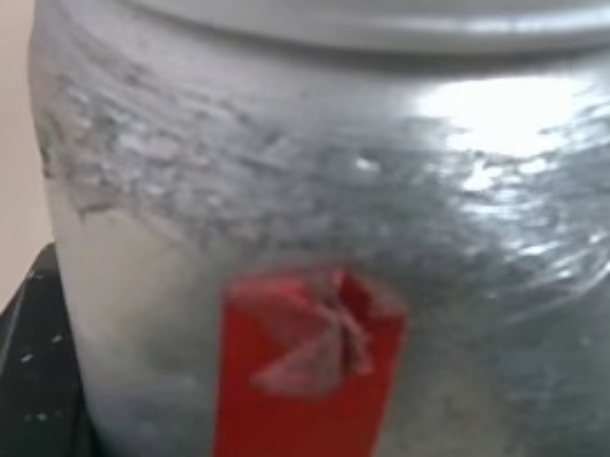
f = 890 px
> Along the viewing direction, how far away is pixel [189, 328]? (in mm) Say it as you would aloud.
fifty-six millimetres
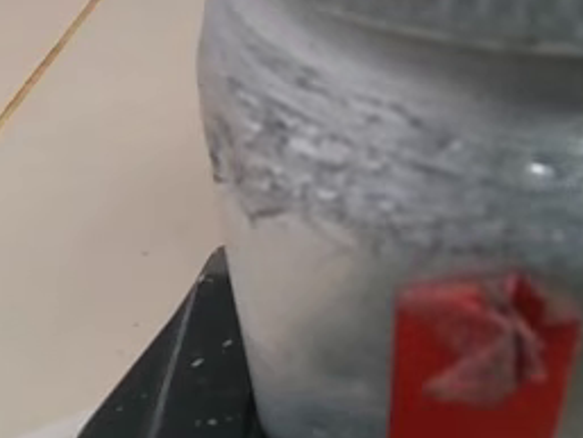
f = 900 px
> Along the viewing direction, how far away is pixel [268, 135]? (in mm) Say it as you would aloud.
fifty-six millimetres
